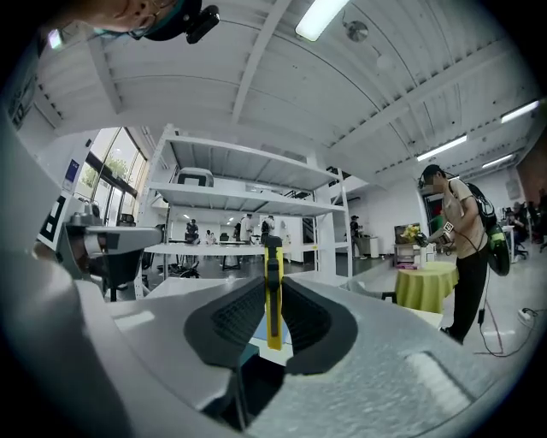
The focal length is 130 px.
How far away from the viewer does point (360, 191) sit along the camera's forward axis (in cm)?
392.3

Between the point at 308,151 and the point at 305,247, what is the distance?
1.76 m

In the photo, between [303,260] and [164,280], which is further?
[303,260]

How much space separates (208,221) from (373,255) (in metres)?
7.13

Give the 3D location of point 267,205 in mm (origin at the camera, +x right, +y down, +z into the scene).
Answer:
(-52, -83, 1204)

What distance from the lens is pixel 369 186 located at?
3.62 meters

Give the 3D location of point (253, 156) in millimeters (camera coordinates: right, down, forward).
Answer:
(-185, -528, 1121)

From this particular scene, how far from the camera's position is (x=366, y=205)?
4015 millimetres

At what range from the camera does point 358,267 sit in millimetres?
2878

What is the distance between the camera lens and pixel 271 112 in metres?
1.58

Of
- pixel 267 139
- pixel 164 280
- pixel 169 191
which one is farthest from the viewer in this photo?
pixel 267 139

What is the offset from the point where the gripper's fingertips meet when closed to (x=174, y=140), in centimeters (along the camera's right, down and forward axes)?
(-75.6, -62.3, 66.6)

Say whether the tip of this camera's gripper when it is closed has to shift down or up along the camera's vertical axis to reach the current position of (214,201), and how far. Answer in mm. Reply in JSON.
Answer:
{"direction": "up", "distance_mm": 171}

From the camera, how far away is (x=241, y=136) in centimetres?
173.6

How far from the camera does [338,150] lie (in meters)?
2.15

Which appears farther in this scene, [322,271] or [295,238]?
[295,238]

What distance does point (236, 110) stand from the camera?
1.34 metres

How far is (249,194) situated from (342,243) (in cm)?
108.9

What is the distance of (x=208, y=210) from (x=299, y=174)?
1120 millimetres

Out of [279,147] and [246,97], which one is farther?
[279,147]

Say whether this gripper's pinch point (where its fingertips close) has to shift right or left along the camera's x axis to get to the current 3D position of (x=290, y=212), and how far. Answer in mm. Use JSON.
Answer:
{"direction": "right", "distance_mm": 212}

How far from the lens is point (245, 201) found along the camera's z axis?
3.717ft

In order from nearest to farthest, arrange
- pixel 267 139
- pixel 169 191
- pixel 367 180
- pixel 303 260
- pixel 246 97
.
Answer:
pixel 169 191 → pixel 246 97 → pixel 267 139 → pixel 367 180 → pixel 303 260

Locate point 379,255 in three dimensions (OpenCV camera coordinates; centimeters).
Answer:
(353.6, 135.9, 347.6)

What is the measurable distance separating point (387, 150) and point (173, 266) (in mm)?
5379

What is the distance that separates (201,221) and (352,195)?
681.2 cm

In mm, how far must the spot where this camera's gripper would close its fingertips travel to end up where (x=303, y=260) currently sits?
4001
